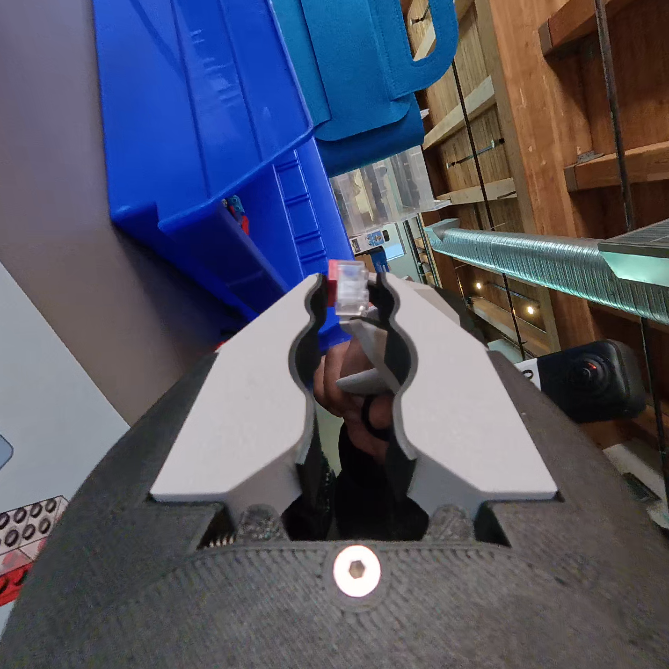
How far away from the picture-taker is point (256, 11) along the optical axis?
0.590 ft

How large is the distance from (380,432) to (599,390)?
0.422 feet

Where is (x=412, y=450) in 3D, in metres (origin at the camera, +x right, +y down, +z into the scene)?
(0.015, 0.022, 0.071)

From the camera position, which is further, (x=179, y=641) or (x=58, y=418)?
(x=58, y=418)

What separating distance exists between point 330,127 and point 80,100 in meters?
0.39

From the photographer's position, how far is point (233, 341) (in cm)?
10.0

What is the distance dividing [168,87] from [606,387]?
0.919 ft

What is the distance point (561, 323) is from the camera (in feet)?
12.76

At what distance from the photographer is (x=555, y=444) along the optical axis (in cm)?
7.0

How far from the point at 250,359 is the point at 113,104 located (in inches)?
7.27

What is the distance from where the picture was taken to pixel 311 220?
380 mm

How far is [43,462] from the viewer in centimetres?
11.1

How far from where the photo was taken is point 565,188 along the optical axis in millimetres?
3494

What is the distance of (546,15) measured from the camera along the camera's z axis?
120.82 inches

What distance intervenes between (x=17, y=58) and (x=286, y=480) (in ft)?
0.64

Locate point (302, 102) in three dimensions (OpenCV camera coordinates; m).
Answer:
(-0.013, -0.098, 0.155)

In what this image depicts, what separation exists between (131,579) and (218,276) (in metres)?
0.17

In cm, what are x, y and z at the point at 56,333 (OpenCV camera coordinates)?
(-9.0, -0.1, 12.9)

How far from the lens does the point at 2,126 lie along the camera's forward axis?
0.13 meters
